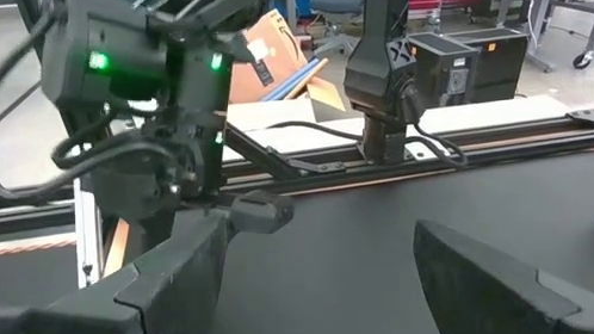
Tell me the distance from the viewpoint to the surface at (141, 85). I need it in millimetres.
261 millimetres
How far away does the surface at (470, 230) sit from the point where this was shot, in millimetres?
433 millimetres
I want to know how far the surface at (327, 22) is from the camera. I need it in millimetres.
3506 millimetres
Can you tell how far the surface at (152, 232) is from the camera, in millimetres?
324 millimetres
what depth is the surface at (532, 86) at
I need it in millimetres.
2798 millimetres
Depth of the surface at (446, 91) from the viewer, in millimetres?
2068 millimetres
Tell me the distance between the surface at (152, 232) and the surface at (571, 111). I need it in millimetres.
653 millimetres
